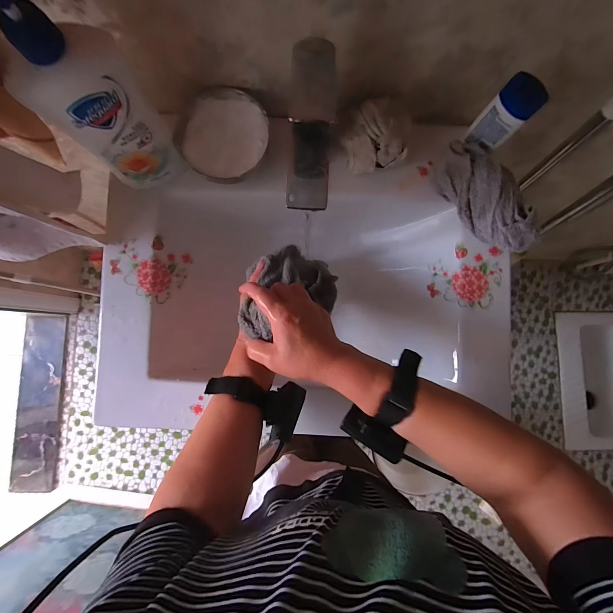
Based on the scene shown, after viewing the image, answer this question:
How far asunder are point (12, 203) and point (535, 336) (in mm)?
1612

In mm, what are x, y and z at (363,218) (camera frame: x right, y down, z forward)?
(97, -149, 528)

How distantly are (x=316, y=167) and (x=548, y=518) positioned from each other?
14.46 inches

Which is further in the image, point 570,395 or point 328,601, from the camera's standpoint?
point 570,395

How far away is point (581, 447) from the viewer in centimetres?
128.6

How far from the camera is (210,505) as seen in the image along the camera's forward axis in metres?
0.291

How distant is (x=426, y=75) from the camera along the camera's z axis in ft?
1.279

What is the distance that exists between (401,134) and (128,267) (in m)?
0.422

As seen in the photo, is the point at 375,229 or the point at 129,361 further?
the point at 375,229

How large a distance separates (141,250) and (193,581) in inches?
15.96

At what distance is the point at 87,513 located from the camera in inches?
43.25

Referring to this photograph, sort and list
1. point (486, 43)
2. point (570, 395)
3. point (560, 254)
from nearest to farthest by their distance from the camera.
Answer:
1. point (486, 43)
2. point (560, 254)
3. point (570, 395)

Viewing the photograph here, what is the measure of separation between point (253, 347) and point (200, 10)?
349 millimetres

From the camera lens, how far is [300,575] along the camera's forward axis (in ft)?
0.596

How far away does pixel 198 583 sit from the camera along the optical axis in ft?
0.630

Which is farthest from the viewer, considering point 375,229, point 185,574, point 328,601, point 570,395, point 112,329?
point 570,395

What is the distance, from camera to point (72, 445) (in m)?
1.209

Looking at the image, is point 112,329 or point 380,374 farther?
point 112,329

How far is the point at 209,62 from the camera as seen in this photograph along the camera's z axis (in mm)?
377

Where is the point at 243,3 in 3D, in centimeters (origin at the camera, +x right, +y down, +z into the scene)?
(-6.1, -29.6, 30.4)

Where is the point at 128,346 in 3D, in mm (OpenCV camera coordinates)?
(-260, 58, 453)

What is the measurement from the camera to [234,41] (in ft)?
1.134

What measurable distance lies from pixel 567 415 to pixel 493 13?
153.2 centimetres
